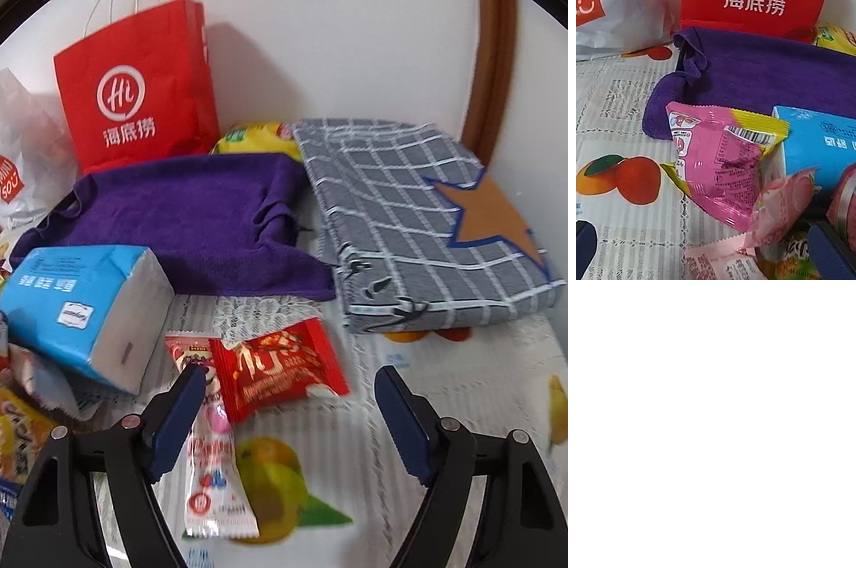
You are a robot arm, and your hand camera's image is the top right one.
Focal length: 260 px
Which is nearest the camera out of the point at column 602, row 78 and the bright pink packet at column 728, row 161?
the bright pink packet at column 728, row 161

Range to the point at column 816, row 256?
~9.7 cm

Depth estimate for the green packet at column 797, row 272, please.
~14.7 cm

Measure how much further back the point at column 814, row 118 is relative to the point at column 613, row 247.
~3.8 cm

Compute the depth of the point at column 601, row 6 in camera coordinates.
~29.0 cm

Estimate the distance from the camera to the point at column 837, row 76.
~39.1 cm

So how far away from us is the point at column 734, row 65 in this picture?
~37.0 cm

